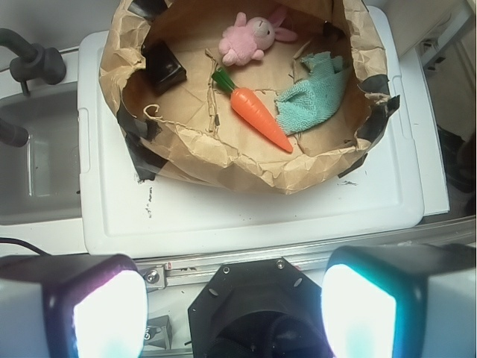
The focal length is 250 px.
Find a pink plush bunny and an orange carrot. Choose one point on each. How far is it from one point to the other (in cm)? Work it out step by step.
Pink plush bunny: at (250, 36), depth ≈ 27.3 cm
Orange carrot: at (258, 115), depth ≈ 27.7 cm
Difference across the image ≈ 9.0 cm
Depth difference = 27.7 − 27.3 = 0.4 cm
Total distance = √(difference across the image² + depth difference²) = √(9.0² + 0.4²) = 9.0 cm
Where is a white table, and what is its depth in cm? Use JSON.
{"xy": [245, 215], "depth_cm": 29.0}
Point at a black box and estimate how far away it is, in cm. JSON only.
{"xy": [164, 66], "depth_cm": 28.2}
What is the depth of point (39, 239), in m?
0.30
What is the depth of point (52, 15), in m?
0.28
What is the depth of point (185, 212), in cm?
29.1
